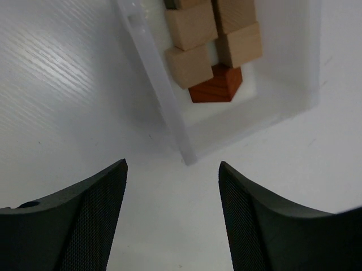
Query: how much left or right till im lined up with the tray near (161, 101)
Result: left by 1.4 centimetres
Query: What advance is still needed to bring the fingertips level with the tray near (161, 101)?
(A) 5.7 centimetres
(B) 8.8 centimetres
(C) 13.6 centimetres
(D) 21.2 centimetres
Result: (B)
